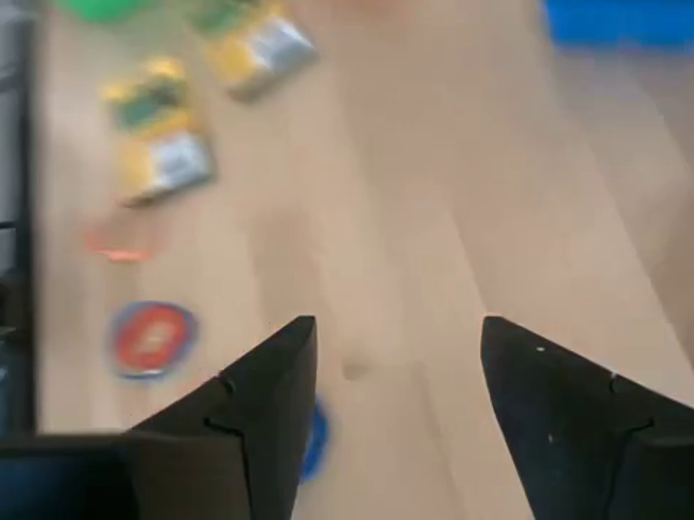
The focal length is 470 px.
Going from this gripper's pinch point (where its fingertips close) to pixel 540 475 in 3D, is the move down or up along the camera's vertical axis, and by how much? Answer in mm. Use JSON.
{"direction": "down", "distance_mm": 20}

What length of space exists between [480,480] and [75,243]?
35.0 centimetres

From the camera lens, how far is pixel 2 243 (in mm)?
405

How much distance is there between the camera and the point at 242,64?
0.38 meters

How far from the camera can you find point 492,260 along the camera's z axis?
11.40 inches

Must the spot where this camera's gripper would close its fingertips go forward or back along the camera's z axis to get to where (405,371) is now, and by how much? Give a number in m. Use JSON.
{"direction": "forward", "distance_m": 0.177}

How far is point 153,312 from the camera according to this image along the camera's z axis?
34.7 cm

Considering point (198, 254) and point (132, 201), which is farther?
point (132, 201)

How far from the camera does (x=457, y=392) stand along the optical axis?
0.900 ft

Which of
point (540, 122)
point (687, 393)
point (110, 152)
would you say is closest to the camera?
point (687, 393)

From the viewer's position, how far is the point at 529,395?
0.08 metres

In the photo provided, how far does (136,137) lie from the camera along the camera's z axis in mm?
388

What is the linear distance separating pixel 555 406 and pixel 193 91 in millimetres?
399

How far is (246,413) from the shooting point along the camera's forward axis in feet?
0.20

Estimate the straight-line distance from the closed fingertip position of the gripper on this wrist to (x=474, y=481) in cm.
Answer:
19.2

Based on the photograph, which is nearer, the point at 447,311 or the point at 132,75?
the point at 447,311

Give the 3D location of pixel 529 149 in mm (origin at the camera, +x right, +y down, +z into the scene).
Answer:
(120, -73, 302)

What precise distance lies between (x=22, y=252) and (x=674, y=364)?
0.48 m

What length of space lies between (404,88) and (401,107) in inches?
0.62

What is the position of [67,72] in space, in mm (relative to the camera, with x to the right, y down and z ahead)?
(-266, -178, 450)

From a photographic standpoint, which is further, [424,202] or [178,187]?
[178,187]

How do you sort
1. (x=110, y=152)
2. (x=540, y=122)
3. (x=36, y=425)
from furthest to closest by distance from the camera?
(x=110, y=152) → (x=36, y=425) → (x=540, y=122)

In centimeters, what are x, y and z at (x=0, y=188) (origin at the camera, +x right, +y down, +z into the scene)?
(-31.1, -6.4, 42.7)

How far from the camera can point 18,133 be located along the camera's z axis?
1.447ft

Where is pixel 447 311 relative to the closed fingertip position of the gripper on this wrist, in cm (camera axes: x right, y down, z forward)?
(4.8, 1.4, 18.0)

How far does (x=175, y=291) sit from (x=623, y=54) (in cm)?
35.1

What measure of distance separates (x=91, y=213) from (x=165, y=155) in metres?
0.08
